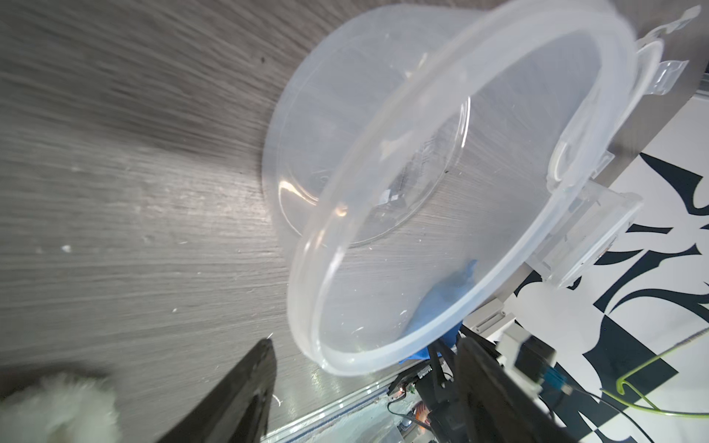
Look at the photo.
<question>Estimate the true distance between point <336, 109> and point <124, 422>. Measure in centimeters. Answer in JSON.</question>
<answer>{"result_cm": 23.7}</answer>
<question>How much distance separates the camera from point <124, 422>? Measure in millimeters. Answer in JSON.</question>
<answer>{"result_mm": 167}</answer>
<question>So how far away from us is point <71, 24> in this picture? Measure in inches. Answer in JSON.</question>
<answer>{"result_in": 2.6}</answer>
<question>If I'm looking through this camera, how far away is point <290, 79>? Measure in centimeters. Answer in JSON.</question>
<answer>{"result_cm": 10.3}</answer>
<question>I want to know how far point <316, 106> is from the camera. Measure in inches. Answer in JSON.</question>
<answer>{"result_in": 4.5}</answer>
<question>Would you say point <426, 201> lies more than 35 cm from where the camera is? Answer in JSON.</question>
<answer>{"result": false}</answer>
